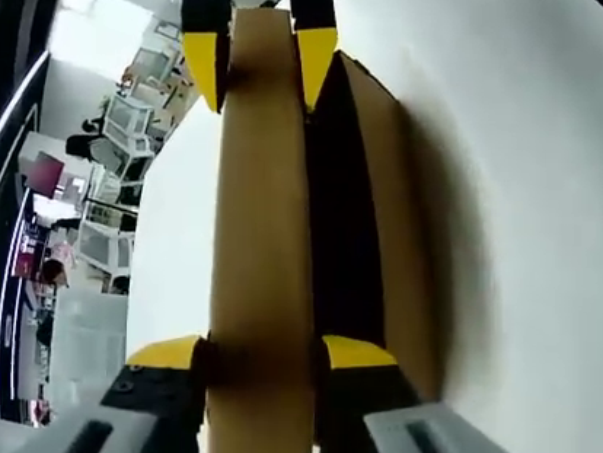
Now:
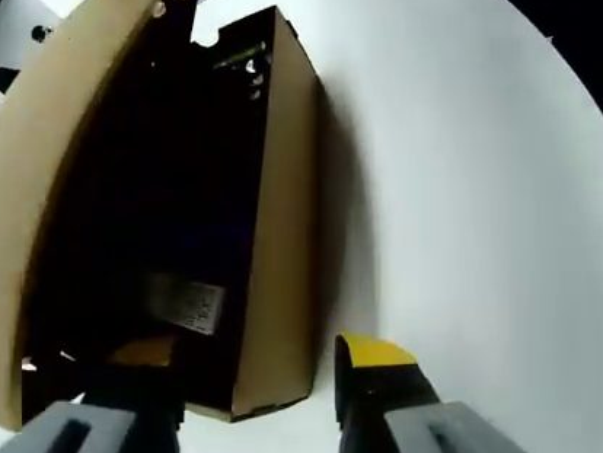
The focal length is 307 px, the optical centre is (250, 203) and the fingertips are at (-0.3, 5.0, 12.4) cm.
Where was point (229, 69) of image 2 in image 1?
[322, 126]
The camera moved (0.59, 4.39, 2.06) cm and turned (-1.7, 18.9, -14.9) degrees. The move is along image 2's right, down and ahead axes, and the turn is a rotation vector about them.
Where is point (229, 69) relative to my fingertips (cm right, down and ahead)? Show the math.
Same point in image 1: (322, 126)
Lens distortion: too large to triangulate
Estimated depth ~ 25.3 cm
Right of the camera ~ -1.9 cm
Down from the camera ~ -11.9 cm
From the fingertips = (right, down, depth) - fingertips = (-1.9, -11.9, 25.3) - (-0.3, 5.0, 12.4) = (-1.6, -16.9, 12.9) cm
If I closed now, would that point be between the fingertips? no
